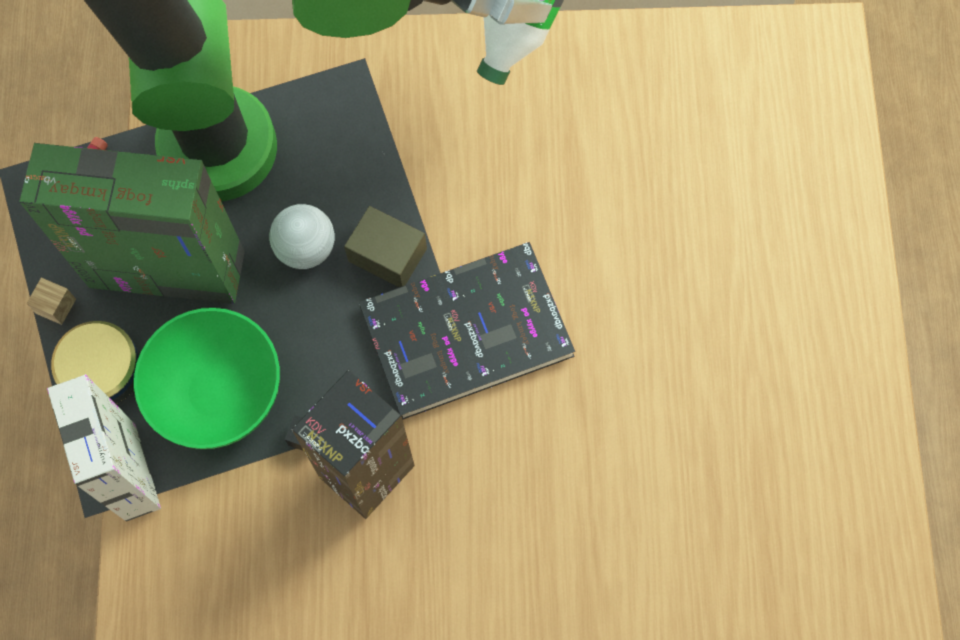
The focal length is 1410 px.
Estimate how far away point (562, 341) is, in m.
1.428
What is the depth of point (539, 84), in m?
1.544
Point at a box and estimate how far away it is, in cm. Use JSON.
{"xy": [356, 443], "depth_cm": 121.4}
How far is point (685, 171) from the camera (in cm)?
150.7
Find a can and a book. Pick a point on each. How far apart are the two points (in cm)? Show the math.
Can: at (97, 358), depth ≈ 141.3 cm
Book: at (466, 330), depth ≈ 143.4 cm
Gap in the image plane ≈ 37.2 cm
Depth gap = 143.4 - 141.3 = 2.1 cm
Straight-line distance = √(gap in the image plane² + depth gap²) = √(37.2² + 2.1²) = 37.3 cm
